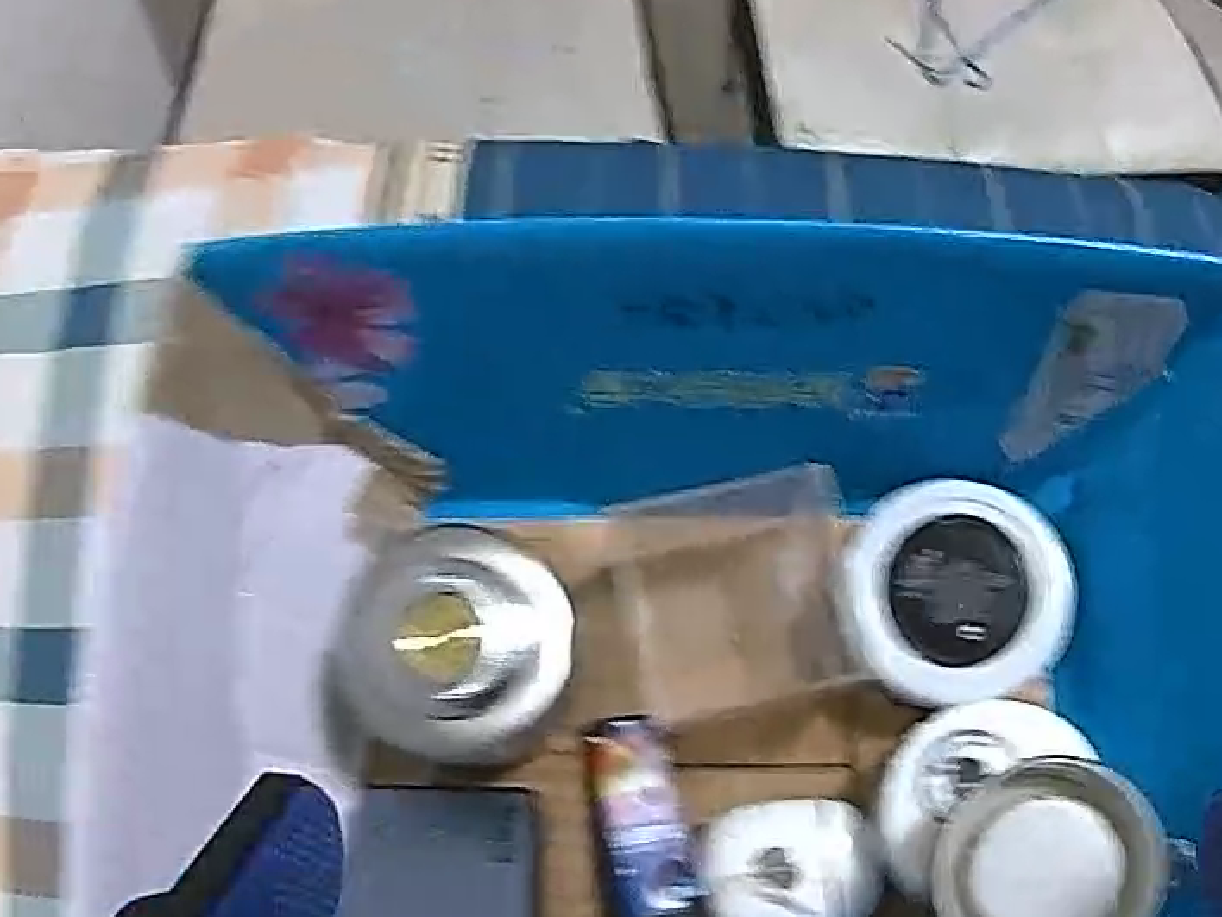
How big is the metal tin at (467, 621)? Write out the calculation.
Actual span ≈ 6.7 cm
Endpoints: (402, 753), (508, 541)
Span in the image = √((508 − 402)² + (753 − 541)²) = 237 px
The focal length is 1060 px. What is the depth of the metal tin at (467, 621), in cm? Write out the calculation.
Distance = focal length × actual span ÷ span in the image = 1060 × 6.7 ÷ 237 = 30.0 cm
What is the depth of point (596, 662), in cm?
33.6
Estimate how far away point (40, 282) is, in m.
0.367
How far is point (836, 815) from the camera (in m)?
0.307
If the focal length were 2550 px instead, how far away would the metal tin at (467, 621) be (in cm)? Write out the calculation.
Distance = focal length × actual span ÷ span in the image = 2550 × 6.7 ÷ 237 = 72.1 cm
